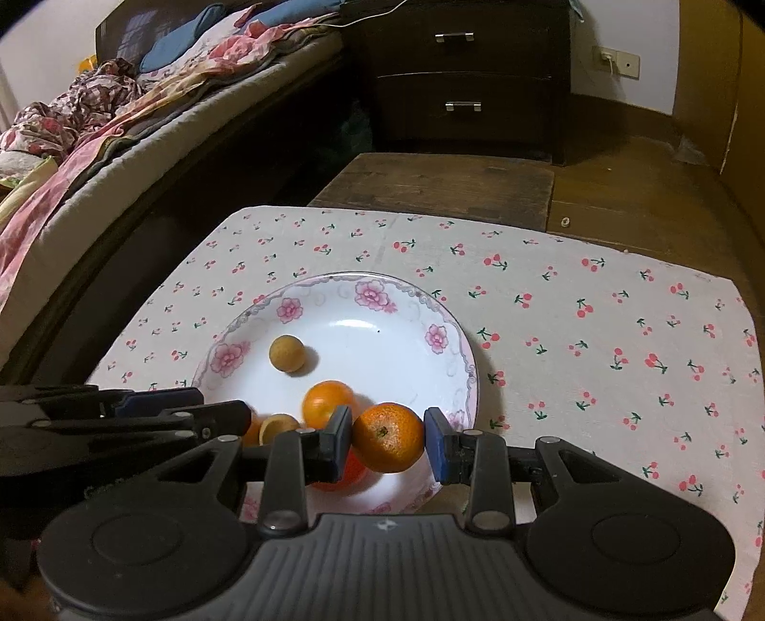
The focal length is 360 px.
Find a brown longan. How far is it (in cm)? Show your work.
Location: (287, 354)
Opposite edges: (274, 340), (302, 368)
Apparent span = sqrt((302 - 274)^2 + (368 - 340)^2) = 40 px
Physical span ≈ 2.7 cm
Depth = focal length * physical span / apparent span = 360 * 2.7 / 40 = 24.3 cm
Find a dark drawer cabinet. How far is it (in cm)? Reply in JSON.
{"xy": [469, 72], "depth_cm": 69.4}
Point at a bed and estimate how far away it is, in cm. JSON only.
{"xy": [118, 151], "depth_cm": 32.0}
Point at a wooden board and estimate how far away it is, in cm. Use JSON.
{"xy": [440, 187], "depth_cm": 38.3}
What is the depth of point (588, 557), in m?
0.042
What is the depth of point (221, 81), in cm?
43.3
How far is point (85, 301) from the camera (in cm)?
30.3
